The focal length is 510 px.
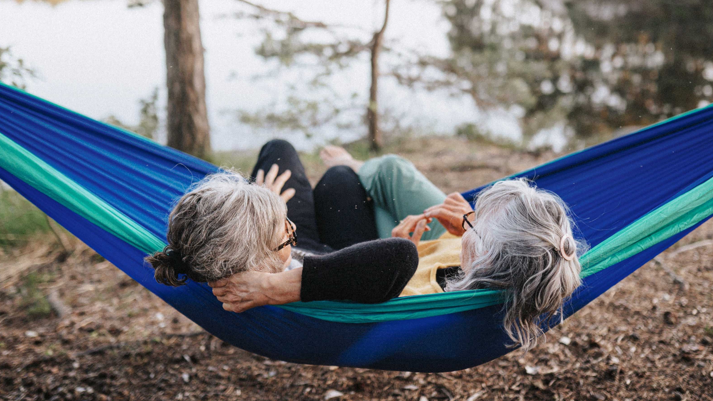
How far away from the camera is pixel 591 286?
1.32m

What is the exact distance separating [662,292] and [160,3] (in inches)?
137

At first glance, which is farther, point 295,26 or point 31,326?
point 295,26

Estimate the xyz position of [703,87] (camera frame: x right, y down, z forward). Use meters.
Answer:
(5.04, -1.64, 7.25)

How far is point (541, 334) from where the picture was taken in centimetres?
125

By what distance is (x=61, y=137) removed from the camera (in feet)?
5.23

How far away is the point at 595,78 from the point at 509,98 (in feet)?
10.8

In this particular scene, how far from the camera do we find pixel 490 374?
1.82 m

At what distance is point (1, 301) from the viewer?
2.51 metres

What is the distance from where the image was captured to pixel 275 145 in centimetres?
182

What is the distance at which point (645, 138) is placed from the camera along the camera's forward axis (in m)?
1.65

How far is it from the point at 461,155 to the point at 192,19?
2.82 meters

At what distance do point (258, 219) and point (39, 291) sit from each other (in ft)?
6.13

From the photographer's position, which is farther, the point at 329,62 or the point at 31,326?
the point at 329,62

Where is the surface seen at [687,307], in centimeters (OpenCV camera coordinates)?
(134, 43, 204)

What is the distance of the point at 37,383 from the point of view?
1.81 m

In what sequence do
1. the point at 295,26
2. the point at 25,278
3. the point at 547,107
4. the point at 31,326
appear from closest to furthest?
the point at 31,326
the point at 25,278
the point at 295,26
the point at 547,107

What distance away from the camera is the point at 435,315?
1.18 meters

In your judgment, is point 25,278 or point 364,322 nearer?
point 364,322

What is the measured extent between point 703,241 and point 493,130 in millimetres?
3498

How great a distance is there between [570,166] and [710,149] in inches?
15.9

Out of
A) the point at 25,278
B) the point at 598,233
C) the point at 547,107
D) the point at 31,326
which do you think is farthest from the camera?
the point at 547,107

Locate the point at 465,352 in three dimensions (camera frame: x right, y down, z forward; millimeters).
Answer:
(269, 374, 1261)
